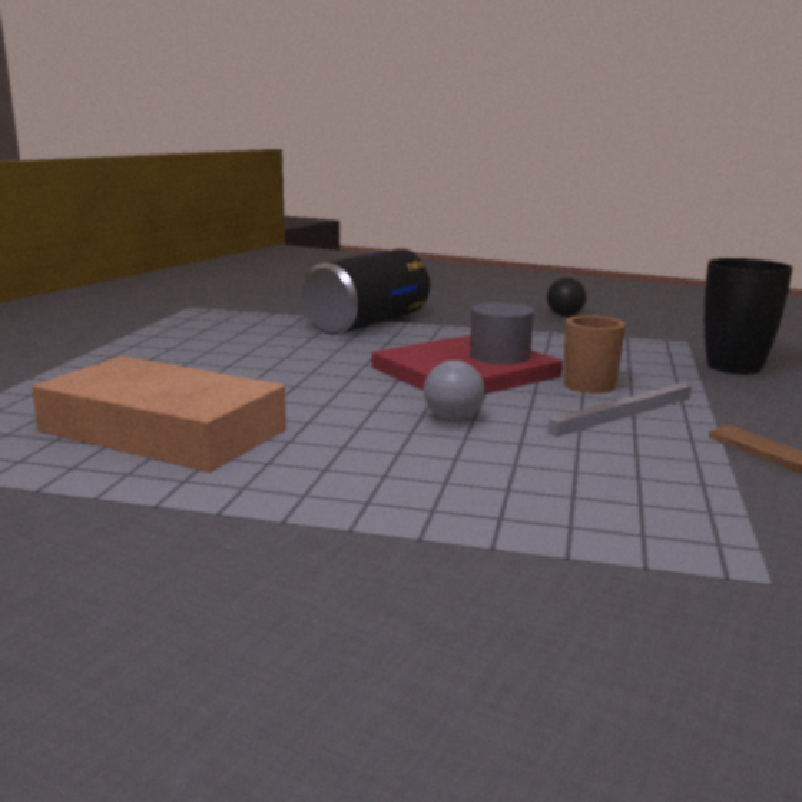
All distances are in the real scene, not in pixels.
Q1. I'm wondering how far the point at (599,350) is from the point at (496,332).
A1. approx. 7.7 centimeters

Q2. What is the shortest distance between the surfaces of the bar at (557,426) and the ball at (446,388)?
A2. approx. 4.4 centimeters

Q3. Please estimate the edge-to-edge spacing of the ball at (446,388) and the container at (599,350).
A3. approx. 9.2 centimeters

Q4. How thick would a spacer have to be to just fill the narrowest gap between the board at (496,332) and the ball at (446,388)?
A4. approx. 1.5 centimeters

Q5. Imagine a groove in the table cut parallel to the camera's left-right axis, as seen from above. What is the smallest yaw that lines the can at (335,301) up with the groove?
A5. approx. 53 degrees

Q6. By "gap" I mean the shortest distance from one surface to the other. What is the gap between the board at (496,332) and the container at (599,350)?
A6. approx. 0.7 centimeters

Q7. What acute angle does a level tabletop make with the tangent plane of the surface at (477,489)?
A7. approx. 0 degrees

